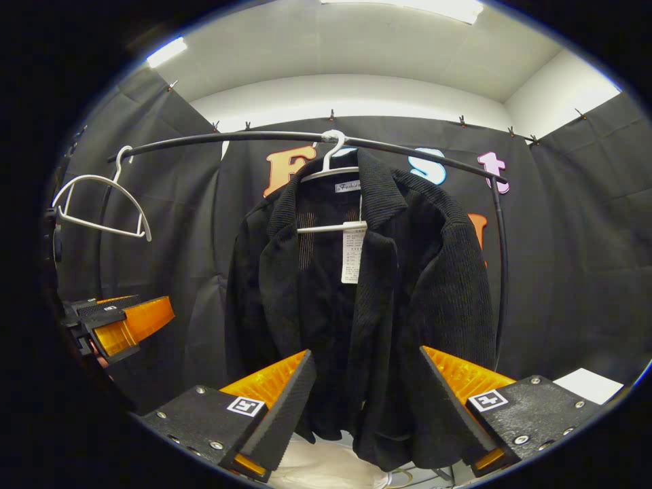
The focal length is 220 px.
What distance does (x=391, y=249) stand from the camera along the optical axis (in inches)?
7.84

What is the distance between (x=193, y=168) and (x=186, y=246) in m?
0.481

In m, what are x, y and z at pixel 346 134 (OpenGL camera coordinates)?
(0.096, 0.727, -1.119)

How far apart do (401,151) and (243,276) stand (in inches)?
15.72

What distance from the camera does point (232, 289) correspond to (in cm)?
39.4

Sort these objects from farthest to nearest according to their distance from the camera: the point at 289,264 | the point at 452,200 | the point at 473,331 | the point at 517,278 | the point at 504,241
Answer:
the point at 517,278 → the point at 504,241 → the point at 289,264 → the point at 452,200 → the point at 473,331

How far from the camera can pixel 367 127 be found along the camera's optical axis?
1105 mm

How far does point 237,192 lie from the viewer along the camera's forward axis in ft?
3.738

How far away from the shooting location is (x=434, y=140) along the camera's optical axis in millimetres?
994

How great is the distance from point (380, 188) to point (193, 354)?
1.156 metres

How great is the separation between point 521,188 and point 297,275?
4.221 feet

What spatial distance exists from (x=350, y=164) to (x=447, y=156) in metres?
0.966

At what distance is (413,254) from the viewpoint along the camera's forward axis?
24.8 centimetres

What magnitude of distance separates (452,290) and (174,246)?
112.4 centimetres

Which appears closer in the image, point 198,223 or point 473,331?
point 473,331

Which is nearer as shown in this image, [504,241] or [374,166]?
[374,166]

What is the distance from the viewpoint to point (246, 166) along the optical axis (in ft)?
3.833

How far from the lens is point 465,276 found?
7.49 inches

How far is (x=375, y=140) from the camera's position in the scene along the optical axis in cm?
107.6

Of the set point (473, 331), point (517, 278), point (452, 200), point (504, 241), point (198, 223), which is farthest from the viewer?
point (198, 223)

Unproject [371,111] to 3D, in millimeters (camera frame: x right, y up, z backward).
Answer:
(271, 1046, -1216)

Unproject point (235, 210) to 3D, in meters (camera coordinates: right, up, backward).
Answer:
(-0.509, 0.210, -1.124)

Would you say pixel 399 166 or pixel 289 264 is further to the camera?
pixel 399 166
